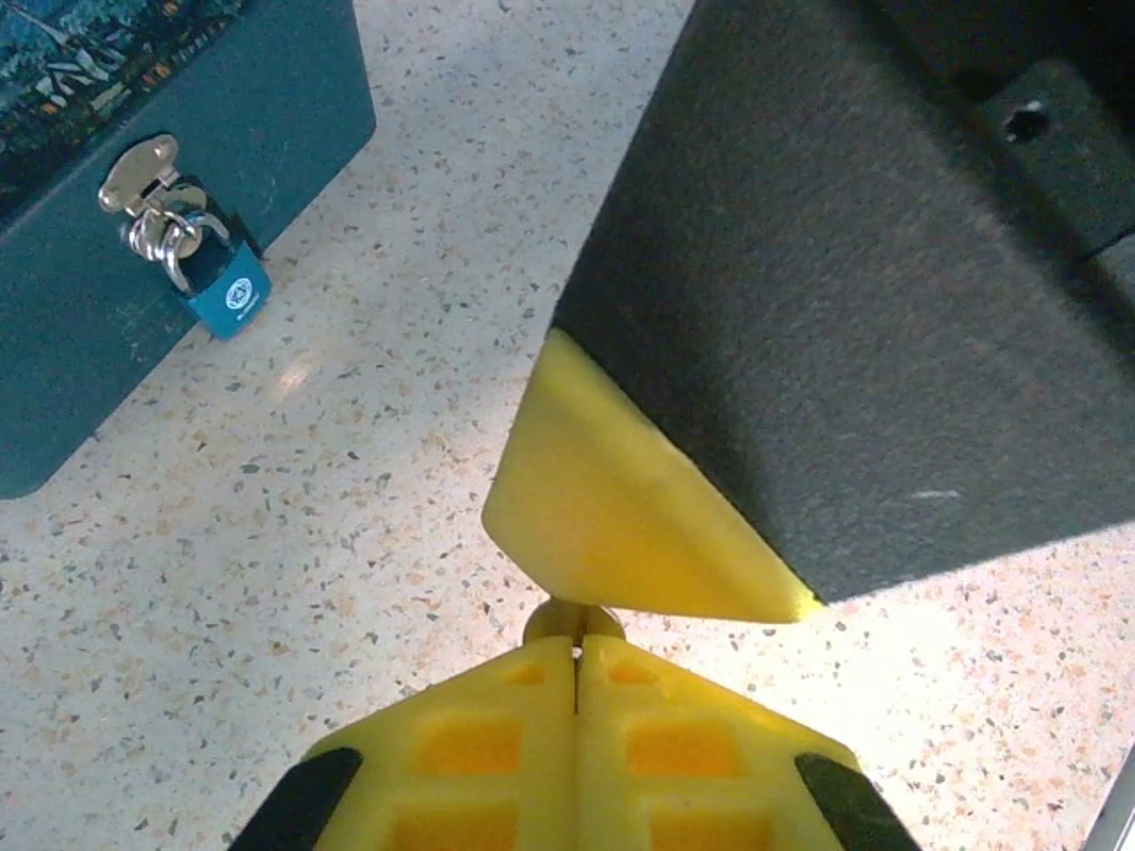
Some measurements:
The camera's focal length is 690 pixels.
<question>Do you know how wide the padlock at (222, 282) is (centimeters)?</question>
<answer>2.4</answer>
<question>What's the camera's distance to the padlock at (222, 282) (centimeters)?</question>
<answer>19.3</answer>
